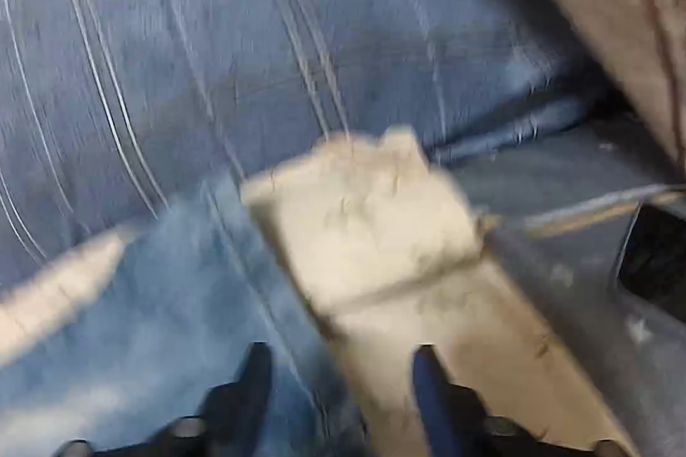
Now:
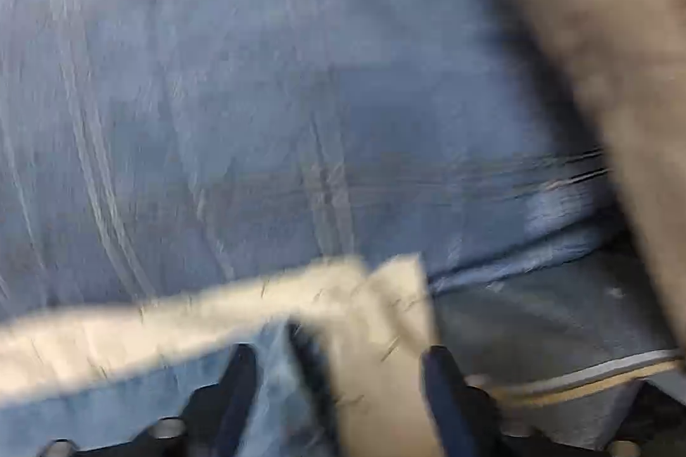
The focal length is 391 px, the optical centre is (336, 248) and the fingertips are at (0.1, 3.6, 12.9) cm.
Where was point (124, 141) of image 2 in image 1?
[135, 65]
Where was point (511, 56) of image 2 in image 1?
out of view
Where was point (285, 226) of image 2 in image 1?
[286, 112]
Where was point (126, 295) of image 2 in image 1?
[145, 207]
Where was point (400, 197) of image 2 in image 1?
[384, 71]
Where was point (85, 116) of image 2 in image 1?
[100, 51]
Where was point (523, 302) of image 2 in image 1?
[518, 161]
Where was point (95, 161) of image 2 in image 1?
[109, 88]
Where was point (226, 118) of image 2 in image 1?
[224, 28]
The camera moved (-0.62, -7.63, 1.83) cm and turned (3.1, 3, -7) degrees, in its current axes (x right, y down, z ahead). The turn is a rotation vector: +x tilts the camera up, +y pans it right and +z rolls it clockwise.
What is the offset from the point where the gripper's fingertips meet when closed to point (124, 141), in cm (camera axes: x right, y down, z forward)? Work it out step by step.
Match in image 1: (135, 65)
Lens distortion: too large to triangulate
Depth ≈ 23.5 cm
Right of the camera ≈ -14.8 cm
Down from the camera ≈ -7.5 cm
Offset = (right, down, depth) − fingertips = (-14.8, -7.5, 23.5) − (0.1, 3.6, 12.9) = (-14.9, -11.1, 10.6) cm
Would closing now pinch that exact spot? no
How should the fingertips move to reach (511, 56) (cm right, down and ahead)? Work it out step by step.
Match in image 1: out of view, so can't triangulate
Depth ≈ 22.4 cm
Right of the camera ≈ 11.9 cm
Down from the camera ≈ -13.2 cm
Offset = (right, down, depth) − fingertips = (11.9, -13.2, 22.4) − (0.1, 3.6, 12.9) = (11.8, -16.8, 9.5) cm
Would closing now pinch that exact spot? no
